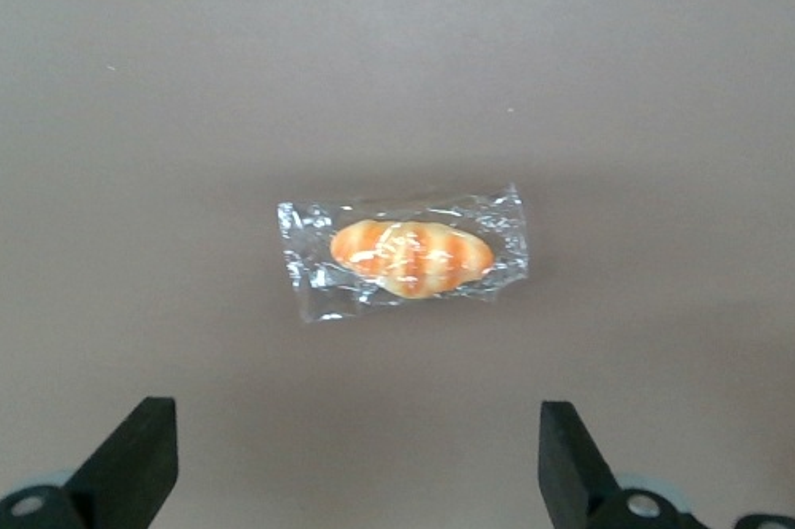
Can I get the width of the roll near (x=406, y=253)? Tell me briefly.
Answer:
Width-wise, the roll near (x=406, y=253) comes in at 2.4 in.
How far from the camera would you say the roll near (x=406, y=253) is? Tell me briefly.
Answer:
From the lens, the roll near (x=406, y=253) is about 19.1 in away.
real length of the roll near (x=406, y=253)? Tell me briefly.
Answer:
Along its longest axis, the roll near (x=406, y=253) measures 5.1 in.
